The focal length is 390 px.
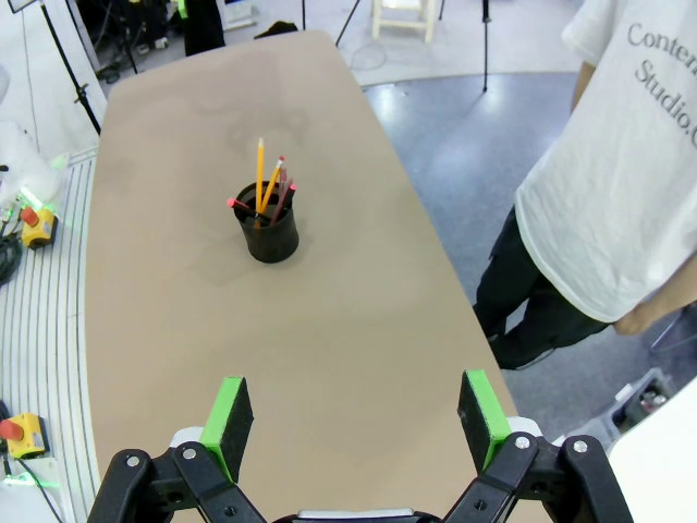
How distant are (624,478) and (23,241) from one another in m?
1.292

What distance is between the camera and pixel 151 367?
0.516 meters

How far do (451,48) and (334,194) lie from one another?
254.8 centimetres

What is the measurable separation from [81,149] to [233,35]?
1.547 meters

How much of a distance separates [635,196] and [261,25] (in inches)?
120.88

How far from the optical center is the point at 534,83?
2.400m

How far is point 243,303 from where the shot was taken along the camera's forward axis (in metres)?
0.567

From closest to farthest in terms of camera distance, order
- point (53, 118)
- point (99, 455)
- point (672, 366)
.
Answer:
point (99, 455) → point (672, 366) → point (53, 118)

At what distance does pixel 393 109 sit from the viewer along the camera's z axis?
2.184m

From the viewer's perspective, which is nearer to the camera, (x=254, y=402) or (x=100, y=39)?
(x=254, y=402)

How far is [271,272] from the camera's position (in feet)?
1.940

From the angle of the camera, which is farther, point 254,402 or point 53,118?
point 53,118

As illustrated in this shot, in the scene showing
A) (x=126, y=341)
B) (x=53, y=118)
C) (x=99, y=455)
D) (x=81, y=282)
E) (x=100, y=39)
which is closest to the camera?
(x=99, y=455)

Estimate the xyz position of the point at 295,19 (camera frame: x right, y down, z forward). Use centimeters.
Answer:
(-42.6, -200.0, 270.1)

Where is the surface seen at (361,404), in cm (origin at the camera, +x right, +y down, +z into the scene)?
(1.6, 17.7, 50.1)

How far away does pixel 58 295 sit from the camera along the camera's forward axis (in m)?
0.706

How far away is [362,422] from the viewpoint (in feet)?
1.607

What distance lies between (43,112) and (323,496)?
2.122 m

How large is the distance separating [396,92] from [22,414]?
2392 millimetres

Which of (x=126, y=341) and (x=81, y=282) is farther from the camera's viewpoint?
(x=81, y=282)

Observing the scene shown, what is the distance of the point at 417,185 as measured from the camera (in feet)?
6.250

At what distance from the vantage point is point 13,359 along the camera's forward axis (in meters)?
0.634

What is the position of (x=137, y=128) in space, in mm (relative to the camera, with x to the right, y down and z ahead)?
(-469, -315, 753)
